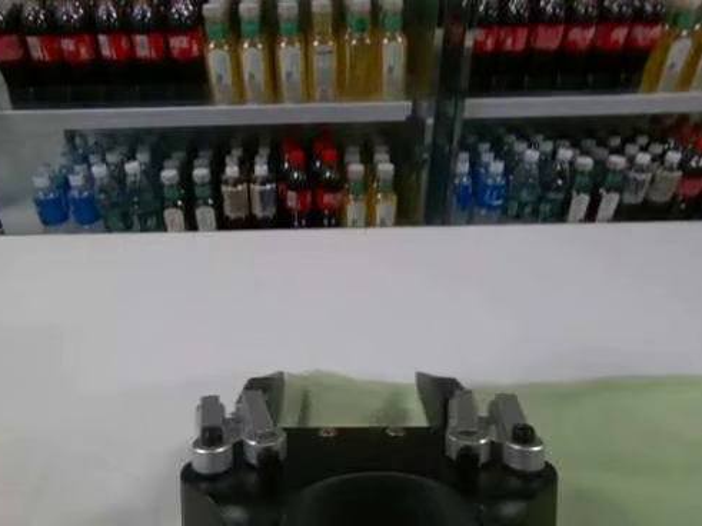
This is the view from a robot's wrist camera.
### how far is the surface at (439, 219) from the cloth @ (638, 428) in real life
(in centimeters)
roughly 91.4cm

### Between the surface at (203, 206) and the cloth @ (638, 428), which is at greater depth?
the surface at (203, 206)

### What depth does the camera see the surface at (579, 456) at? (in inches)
roughly 8.7in

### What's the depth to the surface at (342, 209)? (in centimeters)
roughly 115.7cm

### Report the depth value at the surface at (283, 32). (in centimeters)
roughly 96.2cm

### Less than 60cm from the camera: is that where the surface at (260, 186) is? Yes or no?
no

